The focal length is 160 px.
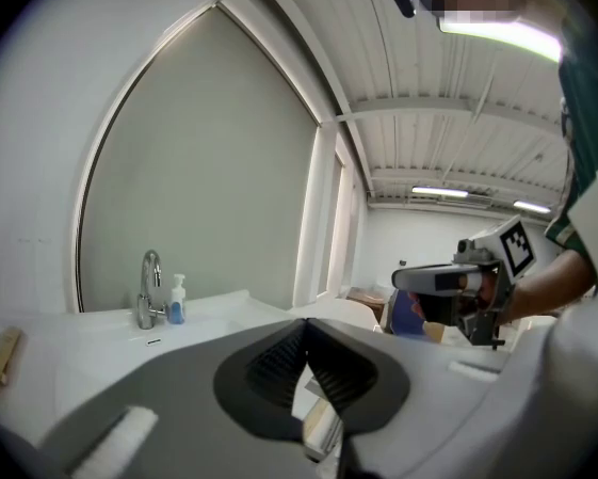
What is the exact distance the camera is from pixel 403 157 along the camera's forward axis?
237.0 centimetres

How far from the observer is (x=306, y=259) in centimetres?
156.6

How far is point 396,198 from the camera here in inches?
151.44

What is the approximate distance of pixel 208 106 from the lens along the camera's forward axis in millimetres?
632

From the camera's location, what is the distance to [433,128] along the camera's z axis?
1536mm

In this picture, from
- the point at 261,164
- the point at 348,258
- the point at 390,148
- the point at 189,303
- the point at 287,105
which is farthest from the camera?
the point at 348,258

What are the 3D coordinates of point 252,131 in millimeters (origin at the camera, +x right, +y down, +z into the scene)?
(-304, -699, 915)

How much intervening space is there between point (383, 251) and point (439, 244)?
147.9 cm

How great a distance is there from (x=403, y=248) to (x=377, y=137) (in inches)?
112.01

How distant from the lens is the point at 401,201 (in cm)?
370.5

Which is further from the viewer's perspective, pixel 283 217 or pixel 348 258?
pixel 348 258

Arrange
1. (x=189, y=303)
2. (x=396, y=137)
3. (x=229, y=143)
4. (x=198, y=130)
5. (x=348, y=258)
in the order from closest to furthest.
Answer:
1. (x=189, y=303)
2. (x=198, y=130)
3. (x=229, y=143)
4. (x=396, y=137)
5. (x=348, y=258)

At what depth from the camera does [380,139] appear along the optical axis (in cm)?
210.9

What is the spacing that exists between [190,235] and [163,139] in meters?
0.446

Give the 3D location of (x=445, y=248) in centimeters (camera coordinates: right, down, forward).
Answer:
(363.9, 19.6, 319.7)

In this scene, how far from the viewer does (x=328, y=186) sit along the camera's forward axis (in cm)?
166.2

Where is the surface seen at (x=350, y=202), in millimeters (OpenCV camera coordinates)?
(838, -616, 2545)

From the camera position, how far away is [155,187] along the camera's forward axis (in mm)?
515

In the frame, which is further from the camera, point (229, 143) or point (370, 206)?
point (370, 206)

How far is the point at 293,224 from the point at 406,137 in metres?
2.185

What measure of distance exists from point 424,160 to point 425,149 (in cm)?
31.6

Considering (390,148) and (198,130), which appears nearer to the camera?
(198,130)

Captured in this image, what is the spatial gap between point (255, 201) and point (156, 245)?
636 mm
